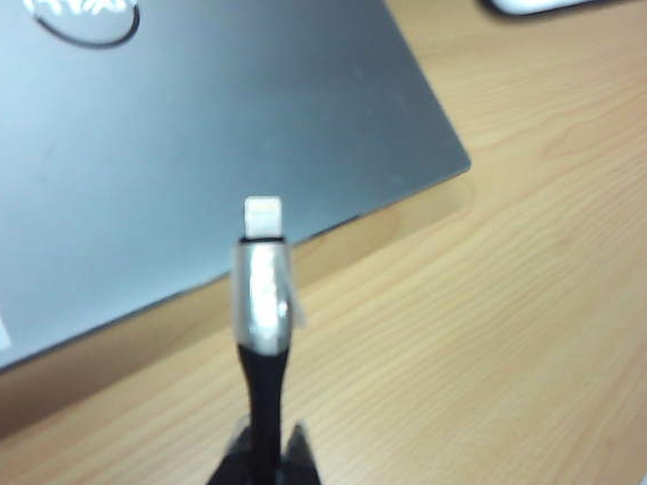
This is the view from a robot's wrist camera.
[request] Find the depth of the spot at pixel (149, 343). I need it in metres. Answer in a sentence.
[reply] The spot at pixel (149, 343) appears at a camera distance of 0.181 metres.
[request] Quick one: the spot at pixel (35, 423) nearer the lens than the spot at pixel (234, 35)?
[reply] yes
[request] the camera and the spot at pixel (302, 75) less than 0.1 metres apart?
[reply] no
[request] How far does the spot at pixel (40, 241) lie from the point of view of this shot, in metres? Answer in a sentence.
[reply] The camera sees the spot at pixel (40, 241) at a depth of 0.155 metres.
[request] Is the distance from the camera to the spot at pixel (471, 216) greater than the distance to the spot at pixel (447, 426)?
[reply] yes
